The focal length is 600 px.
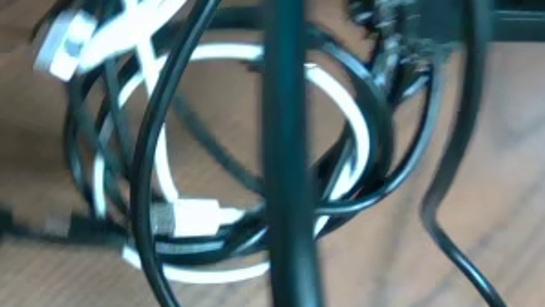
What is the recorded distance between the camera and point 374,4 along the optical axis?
0.164 m

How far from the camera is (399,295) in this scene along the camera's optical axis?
12.79 inches

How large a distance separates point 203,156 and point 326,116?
0.244 ft

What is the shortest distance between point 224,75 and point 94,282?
12.6cm

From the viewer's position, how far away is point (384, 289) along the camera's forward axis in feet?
1.056

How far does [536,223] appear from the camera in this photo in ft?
1.226

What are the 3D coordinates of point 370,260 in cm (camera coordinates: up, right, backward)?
(-5.7, 5.0, -32.3)

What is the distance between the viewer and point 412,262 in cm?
33.3

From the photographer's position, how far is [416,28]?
0.534ft

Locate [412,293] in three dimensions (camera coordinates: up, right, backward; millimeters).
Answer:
(-75, 73, -328)

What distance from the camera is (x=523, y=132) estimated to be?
1.269 feet

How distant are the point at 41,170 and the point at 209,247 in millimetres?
120

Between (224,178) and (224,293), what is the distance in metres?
0.058

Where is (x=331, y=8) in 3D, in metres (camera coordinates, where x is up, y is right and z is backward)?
(0.081, 0.031, -0.354)

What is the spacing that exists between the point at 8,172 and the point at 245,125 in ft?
0.401

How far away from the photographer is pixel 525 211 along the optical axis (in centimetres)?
37.2

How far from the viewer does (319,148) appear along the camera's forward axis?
0.327 m

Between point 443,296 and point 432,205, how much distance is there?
50mm
